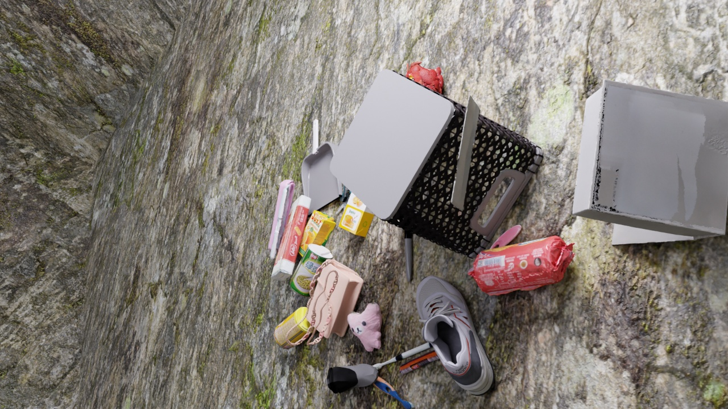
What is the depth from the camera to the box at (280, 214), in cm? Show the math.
Edge pixels: (288, 179), (273, 259)
True span across the view ≈ 21.9 cm
Apparent span = √((288 − 273)² + (259 − 179)²) = 81 px
Focal length ≈ 520 px
Distance from the camera = focal length × true span ÷ apparent span = 520 × 21.9 ÷ 81 = 140.6 cm
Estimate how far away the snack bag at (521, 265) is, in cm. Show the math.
Edge pixels: (470, 275), (574, 254)
True span across the view ≈ 17.7 cm
Apparent span = √((574 − 470)² + (275 − 254)²) = 106 px
Distance from the camera = focal length × true span ÷ apparent span = 520 × 17.7 ÷ 106 = 86.8 cm
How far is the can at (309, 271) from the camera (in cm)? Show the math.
Edge pixels: (323, 245), (298, 293)
True span across the view ≈ 13.5 cm
Apparent span = √((323 − 298)² + (293 − 245)²) = 54 px
Distance from the camera = focal length × true span ÷ apparent span = 520 × 13.5 ÷ 54 = 130.0 cm
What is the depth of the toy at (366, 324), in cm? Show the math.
Edge pixels: (368, 303), (368, 351)
True span across the view ≈ 10.3 cm
Apparent span = 351 − 303 = 48 px
Distance from the camera = focal length × true span ÷ apparent span = 520 × 10.3 ÷ 48 = 111.6 cm
